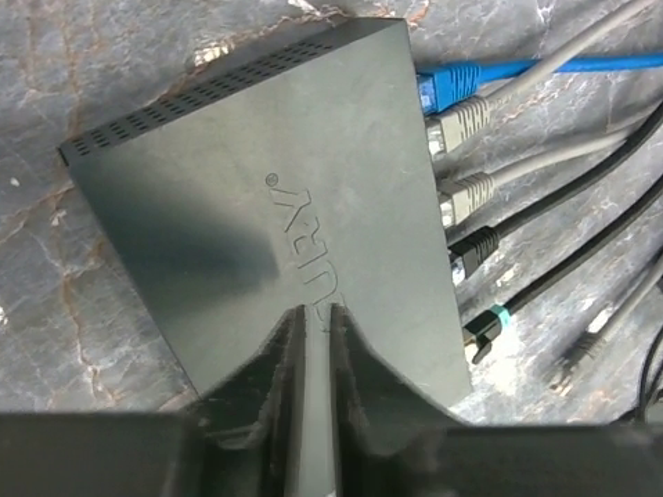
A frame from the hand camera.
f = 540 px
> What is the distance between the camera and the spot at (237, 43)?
15.7 cm.
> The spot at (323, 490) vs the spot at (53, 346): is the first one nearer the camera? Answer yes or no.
No.
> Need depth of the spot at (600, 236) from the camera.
26.9 cm.
